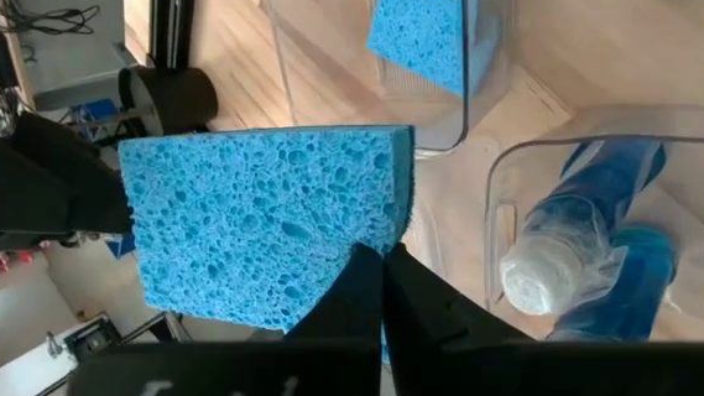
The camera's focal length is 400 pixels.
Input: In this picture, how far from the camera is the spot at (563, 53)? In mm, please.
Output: 270
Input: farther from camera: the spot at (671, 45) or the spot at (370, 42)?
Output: spot at (370, 42)
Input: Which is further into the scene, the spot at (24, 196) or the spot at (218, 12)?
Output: spot at (218, 12)
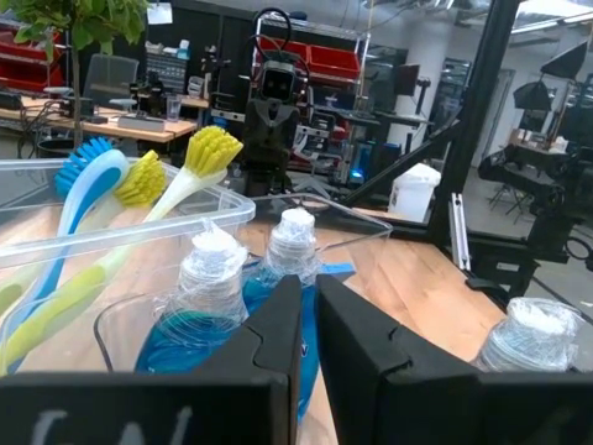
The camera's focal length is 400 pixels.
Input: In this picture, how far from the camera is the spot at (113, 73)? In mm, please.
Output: 3378
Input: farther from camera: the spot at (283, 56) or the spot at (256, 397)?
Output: spot at (283, 56)
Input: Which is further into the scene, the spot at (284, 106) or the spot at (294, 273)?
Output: spot at (284, 106)
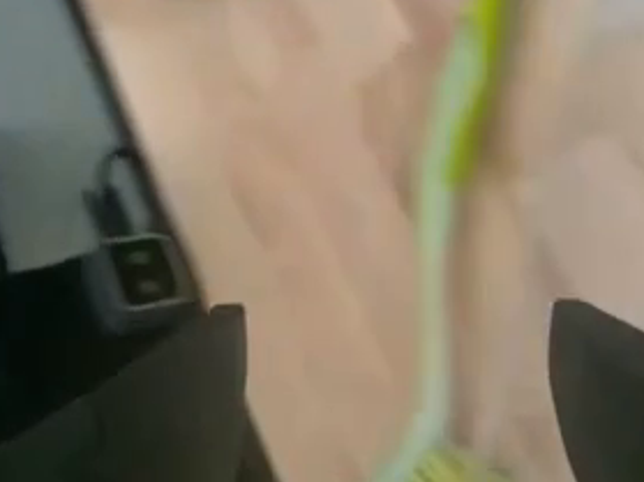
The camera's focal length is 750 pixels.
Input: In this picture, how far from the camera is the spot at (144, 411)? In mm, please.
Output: 72
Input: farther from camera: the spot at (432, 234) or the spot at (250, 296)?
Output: spot at (250, 296)
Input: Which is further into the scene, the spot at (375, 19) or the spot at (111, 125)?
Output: spot at (111, 125)
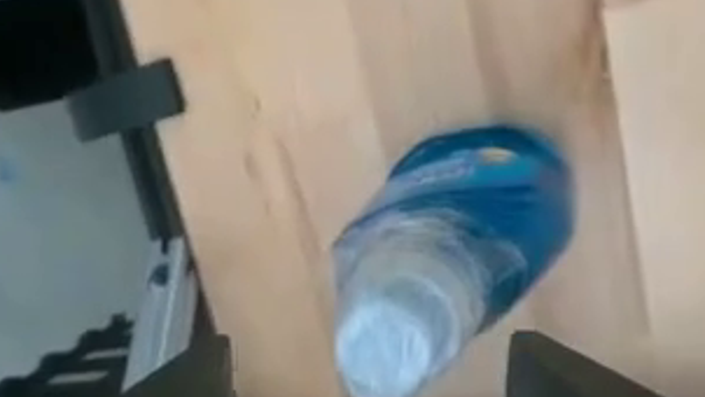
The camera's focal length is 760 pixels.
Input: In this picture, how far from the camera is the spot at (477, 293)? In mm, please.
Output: 179
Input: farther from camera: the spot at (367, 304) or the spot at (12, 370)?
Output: spot at (12, 370)
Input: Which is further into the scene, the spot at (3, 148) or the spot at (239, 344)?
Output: spot at (3, 148)
